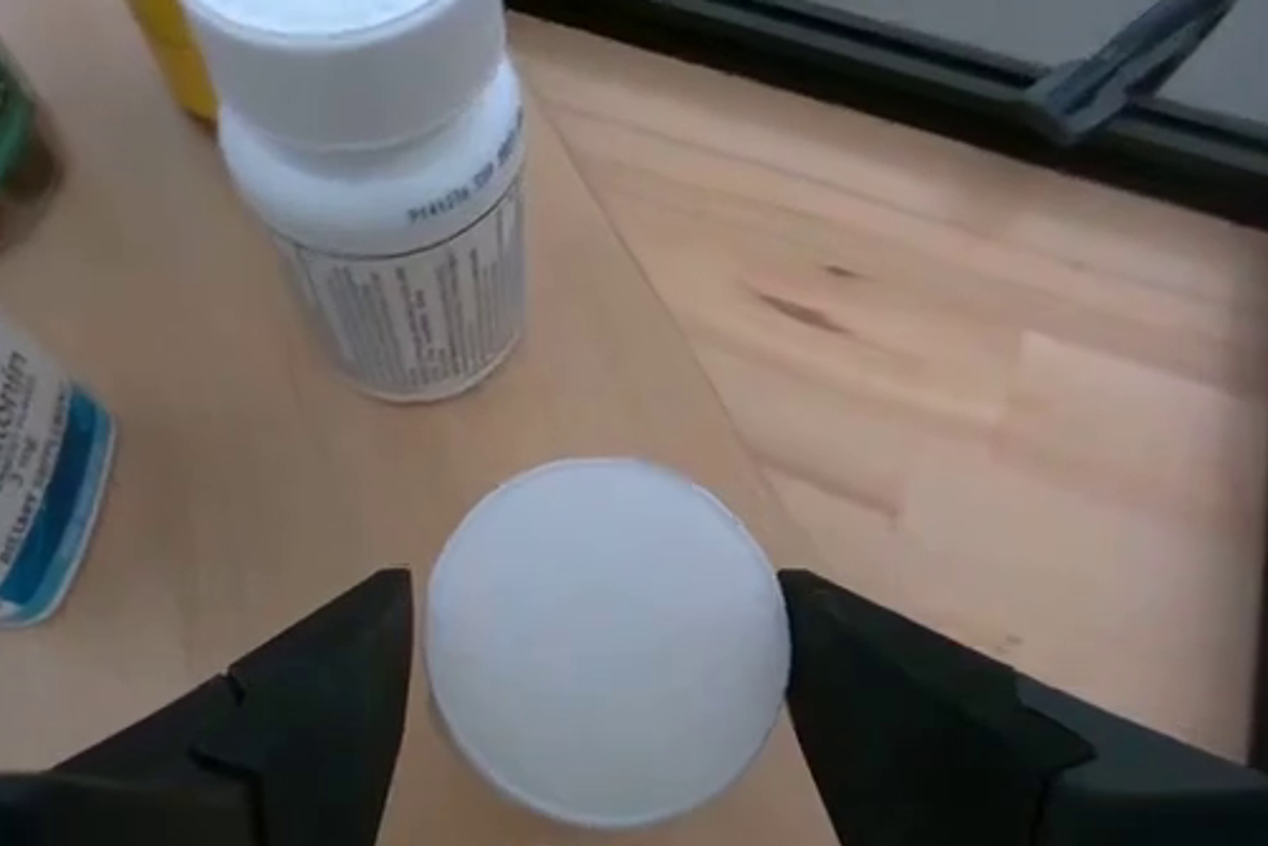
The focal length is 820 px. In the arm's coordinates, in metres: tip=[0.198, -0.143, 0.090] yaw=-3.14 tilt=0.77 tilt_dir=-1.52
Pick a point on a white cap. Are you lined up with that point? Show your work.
White cap: at (607, 630)
Spot straight below the gripper: (601, 602)
Gap right in the picture ≈ 0.000 m
Gap up in the picture ≈ -0.006 m
Picture right, in the arm's axes = (cos(yaw), sin(yaw)) = (cos(-3.14), sin(-3.14)) = (-1.000, -0.002)
Picture up, in the arm's axes = (-sin(yaw), cos(yaw)) = (0.002, -1.000)
Move = gap right × picture right + gap up × picture up = 0.000 × (-1.000, -0.002) + (-0.006) × (0.002, -1.000) = (0.000, 0.006) m
Target = tip + move = (0.198, -0.143) + (0.000, 0.006) = (0.198, -0.137) m
Distance to move = √(0.000² + 0.006²) = 0.006 m
Lined up (within 0.02 m)? 0.006 < 0.02, so yes
